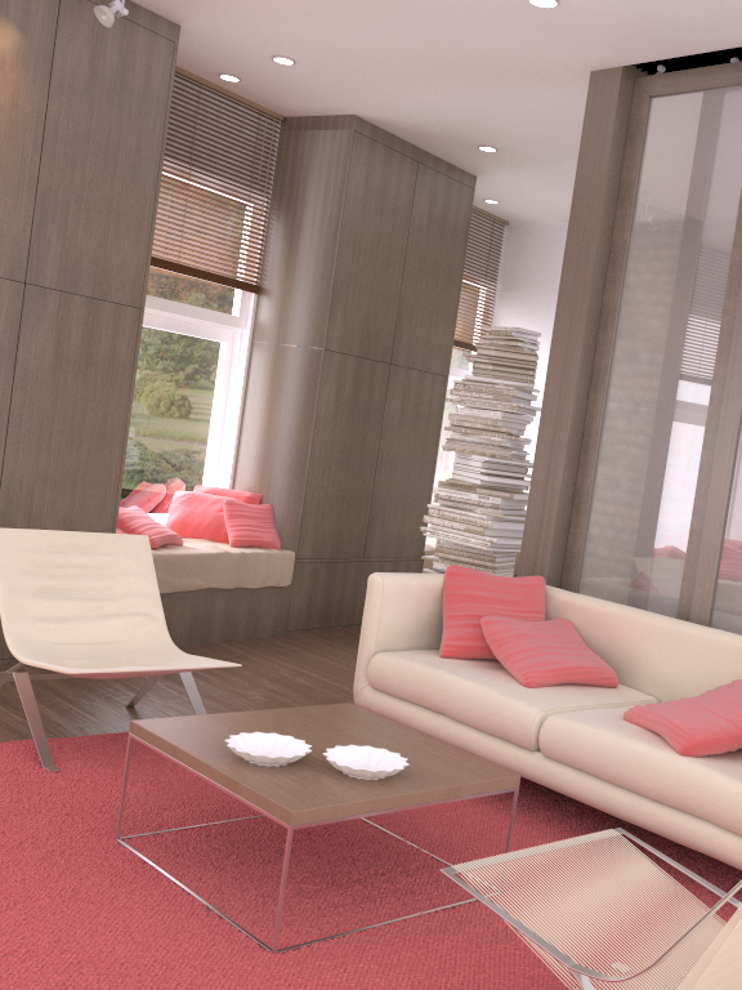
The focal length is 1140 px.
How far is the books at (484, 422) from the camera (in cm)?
690.0
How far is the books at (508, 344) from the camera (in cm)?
685.2
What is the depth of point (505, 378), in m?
6.837
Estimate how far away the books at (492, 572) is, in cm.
686.2
